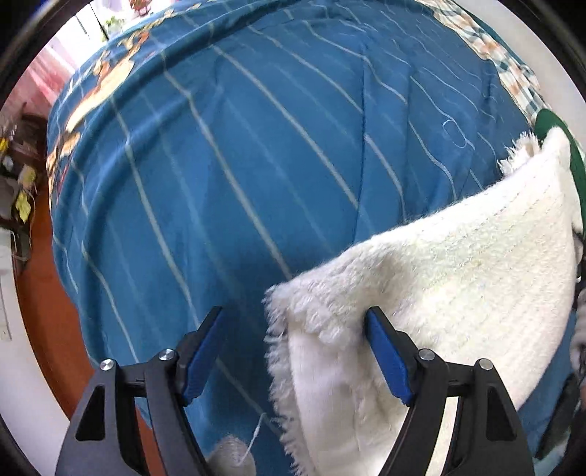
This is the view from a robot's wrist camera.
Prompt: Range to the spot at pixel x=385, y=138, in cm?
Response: approx. 15.5cm

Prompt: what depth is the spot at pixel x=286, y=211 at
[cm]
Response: approx. 13.4cm

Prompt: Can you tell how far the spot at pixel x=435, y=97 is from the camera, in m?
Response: approx. 0.176m

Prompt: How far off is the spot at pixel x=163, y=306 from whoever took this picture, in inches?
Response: approx. 4.5in

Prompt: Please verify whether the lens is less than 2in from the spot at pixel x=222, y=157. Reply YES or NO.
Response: NO

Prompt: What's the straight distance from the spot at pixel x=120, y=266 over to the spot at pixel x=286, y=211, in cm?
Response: approx. 11.8cm

